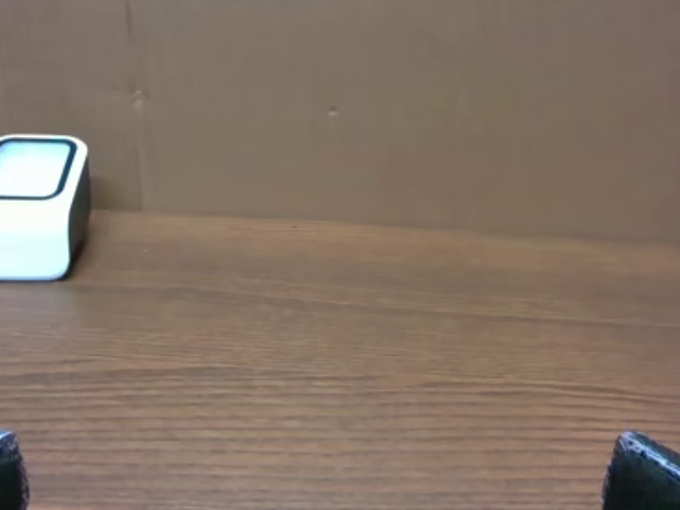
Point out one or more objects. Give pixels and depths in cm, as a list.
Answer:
- bare wooden table [373, 395]: 39.9 cm

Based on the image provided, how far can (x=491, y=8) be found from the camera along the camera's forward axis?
564mm

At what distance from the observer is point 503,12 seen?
566 mm

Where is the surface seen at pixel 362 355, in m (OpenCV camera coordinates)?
(0.016, 0.072, 0.438)

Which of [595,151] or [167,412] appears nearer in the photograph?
[167,412]

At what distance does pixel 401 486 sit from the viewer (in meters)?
0.33

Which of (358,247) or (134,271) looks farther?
(358,247)

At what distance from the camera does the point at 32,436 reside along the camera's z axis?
0.34 metres

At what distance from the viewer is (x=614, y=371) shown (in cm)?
45.0

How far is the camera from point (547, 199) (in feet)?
2.14

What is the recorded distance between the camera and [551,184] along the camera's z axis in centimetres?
64.6

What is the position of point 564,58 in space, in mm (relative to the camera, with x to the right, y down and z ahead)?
(216, -190, 588)

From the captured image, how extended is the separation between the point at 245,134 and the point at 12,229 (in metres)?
0.24

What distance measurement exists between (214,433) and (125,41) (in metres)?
0.40

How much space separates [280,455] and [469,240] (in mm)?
362

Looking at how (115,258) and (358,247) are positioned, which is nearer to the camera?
(115,258)

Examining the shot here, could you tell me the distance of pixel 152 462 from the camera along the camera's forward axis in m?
0.33

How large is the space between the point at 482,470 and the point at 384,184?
352 mm
